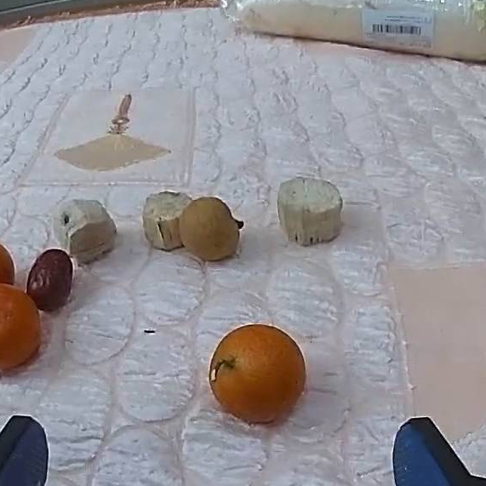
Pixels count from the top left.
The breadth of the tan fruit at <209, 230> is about 2.6 cm.
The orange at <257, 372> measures 3.1 cm across.
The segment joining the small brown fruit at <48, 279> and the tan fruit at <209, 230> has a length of 7.2 cm.
